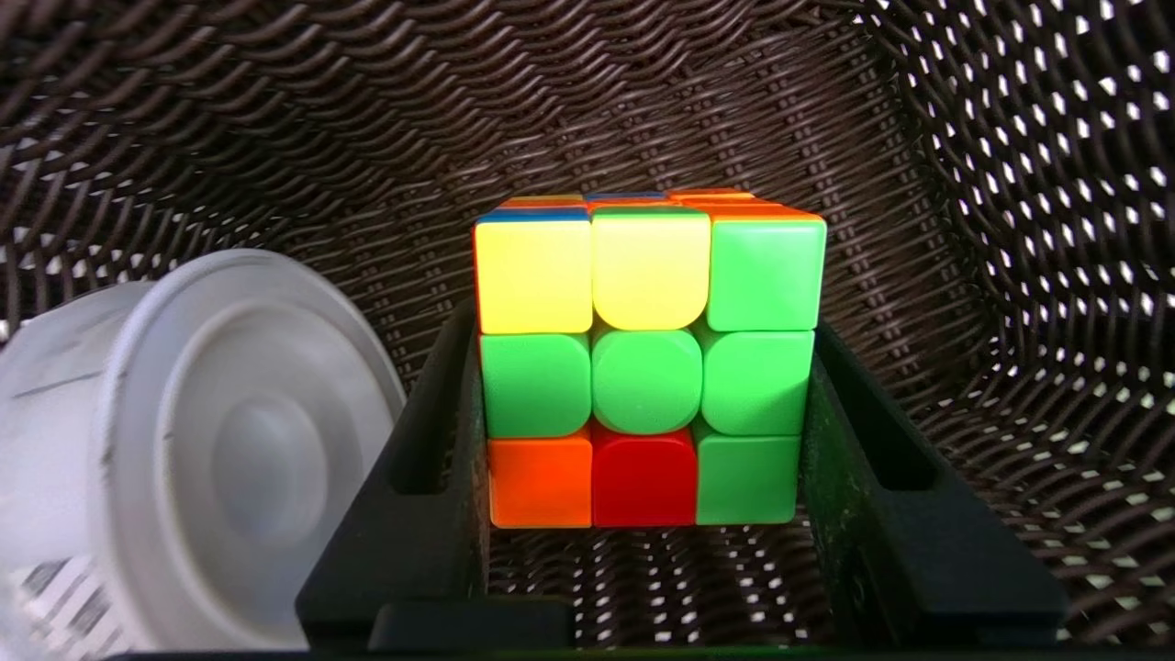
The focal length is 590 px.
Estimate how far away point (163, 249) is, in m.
0.181
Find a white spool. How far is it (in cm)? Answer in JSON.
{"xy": [203, 449], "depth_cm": 11.5}
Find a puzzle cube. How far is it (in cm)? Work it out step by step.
Location: (647, 358)
Endpoints: (592, 381), (701, 381)
Span in pixels = 701 − 592 = 109 px
Actual span ≈ 2.0 cm
Depth = focal length × actual span / span in pixels = 590 × 2.0 / 109 = 10.8 cm
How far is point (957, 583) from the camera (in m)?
0.069
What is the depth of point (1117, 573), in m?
0.112
